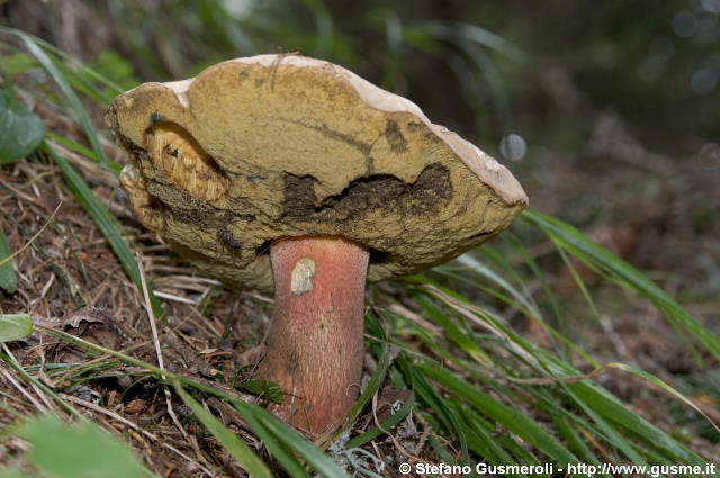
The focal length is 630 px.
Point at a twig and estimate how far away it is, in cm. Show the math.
Location: (159, 351)
Edge pixels: (136, 256), (197, 450)
Span in pixels = sqrt((197 - 136)^2 + (450 - 256)^2) = 203 px
True span: about 6.5 cm
Distance from the camera = focal length * true span / span in pixels = 630 * 6.5 / 203 = 20.2 cm
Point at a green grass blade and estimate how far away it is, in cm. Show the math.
Location: (101, 224)
Edge pixels: (47, 143), (162, 314)
Span in pixels = sqrt((162 - 47)^2 + (314 - 143)^2) = 206 px
True span: about 7.9 cm
Distance from the camera = focal length * true span / span in pixels = 630 * 7.9 / 206 = 24.2 cm
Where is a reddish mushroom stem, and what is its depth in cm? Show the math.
Location: (316, 328)
Edge pixels: (312, 432), (321, 236)
Span in pixels = sqrt((321 - 312)^2 + (432 - 236)^2) = 196 px
True span: about 6.9 cm
Distance from the camera = focal length * true span / span in pixels = 630 * 6.9 / 196 = 22.2 cm
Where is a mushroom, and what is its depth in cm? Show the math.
Location: (305, 200)
Edge pixels: (119, 96), (423, 268)
Span in pixels = sqrt((423 - 119)^2 + (268 - 96)^2) = 349 px
True span: about 10.8 cm
Distance from the camera = focal length * true span / span in pixels = 630 * 10.8 / 349 = 19.5 cm
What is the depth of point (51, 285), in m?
0.230
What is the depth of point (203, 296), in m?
0.262
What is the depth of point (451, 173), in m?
0.184
